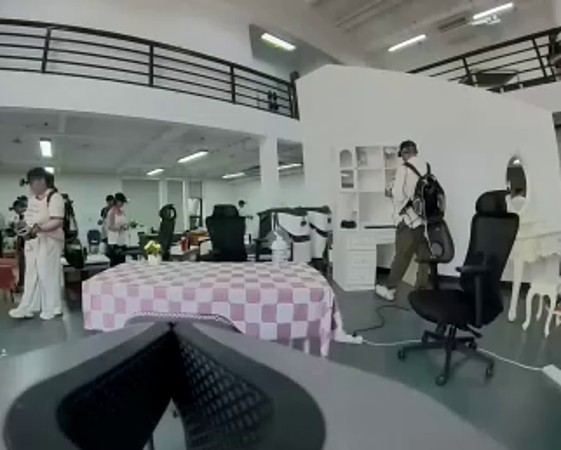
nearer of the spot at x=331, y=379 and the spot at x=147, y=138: The spot at x=331, y=379
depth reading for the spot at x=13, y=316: 1.7 m
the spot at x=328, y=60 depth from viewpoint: 6.1 m
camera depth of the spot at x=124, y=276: 1.2 m
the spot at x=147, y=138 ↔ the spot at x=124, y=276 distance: 3.9 m
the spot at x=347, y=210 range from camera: 4.1 m
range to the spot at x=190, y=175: 6.4 m
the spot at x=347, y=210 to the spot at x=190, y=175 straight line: 4.1 m
